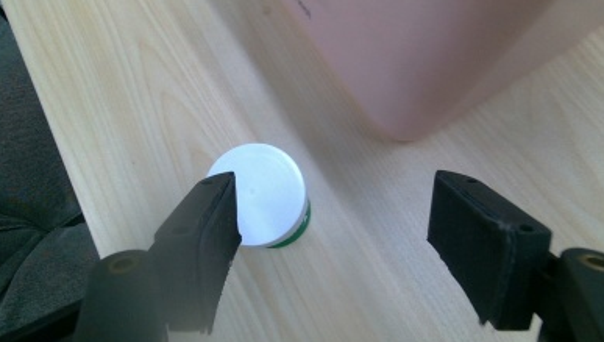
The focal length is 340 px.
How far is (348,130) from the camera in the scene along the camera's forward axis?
192mm

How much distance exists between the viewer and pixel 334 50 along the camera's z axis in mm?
178

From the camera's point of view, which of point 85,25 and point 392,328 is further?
point 85,25

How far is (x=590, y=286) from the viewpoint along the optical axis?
56 mm

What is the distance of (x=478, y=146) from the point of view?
184 millimetres

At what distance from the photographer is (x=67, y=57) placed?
218 mm

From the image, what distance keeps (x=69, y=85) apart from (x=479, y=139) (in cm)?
24.8

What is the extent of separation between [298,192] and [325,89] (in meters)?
0.092

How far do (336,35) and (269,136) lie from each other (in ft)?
0.214

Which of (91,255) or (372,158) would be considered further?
(91,255)

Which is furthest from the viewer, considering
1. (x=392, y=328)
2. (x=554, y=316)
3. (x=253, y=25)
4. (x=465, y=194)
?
(x=253, y=25)

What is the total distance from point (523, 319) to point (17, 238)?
36.3 cm

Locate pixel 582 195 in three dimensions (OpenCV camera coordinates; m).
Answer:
(0.146, 0.013, 0.174)

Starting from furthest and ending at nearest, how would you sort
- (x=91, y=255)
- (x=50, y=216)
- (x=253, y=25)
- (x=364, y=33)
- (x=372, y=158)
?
(x=50, y=216), (x=91, y=255), (x=253, y=25), (x=372, y=158), (x=364, y=33)

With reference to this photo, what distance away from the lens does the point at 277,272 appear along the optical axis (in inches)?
6.94

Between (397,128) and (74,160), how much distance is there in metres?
0.185

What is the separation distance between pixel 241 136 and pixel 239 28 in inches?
2.81

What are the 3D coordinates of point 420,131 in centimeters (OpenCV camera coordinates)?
(5.9, -1.9, 16.7)

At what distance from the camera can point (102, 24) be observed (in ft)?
0.727

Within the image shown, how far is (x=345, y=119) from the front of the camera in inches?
7.61

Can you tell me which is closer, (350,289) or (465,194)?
(465,194)

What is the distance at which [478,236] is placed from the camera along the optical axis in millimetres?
77

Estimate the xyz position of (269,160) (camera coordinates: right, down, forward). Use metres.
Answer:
(-0.013, -0.004, 0.131)
